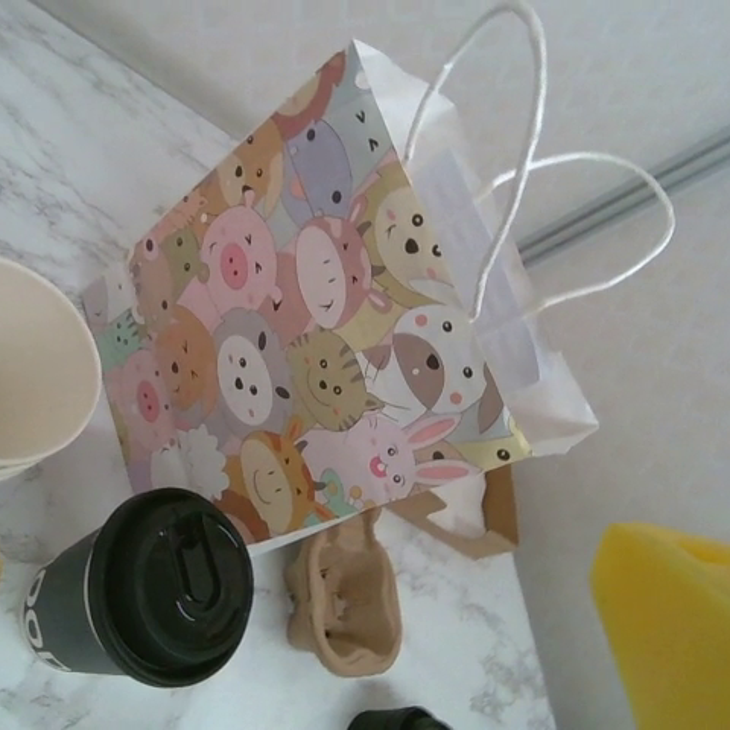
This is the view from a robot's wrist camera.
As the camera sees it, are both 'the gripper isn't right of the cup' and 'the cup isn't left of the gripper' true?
no
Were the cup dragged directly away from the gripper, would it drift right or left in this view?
left
